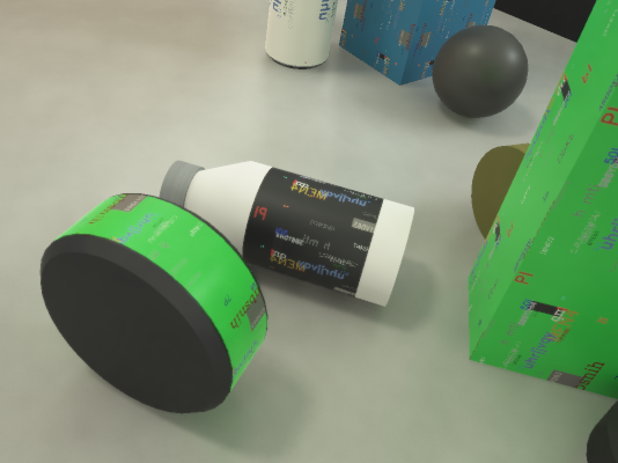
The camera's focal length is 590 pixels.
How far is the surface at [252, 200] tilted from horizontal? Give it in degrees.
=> 35°
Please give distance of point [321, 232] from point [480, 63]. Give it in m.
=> 0.208 m
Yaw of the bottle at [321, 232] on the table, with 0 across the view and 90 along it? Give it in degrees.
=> 16°
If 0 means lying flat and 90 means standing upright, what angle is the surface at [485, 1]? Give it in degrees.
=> 90°
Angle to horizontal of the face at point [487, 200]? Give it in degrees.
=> 90°
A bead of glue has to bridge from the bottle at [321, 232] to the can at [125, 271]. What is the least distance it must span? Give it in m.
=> 0.044 m
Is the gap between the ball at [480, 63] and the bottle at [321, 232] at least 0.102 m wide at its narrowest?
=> yes
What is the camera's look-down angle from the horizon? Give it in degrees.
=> 42°
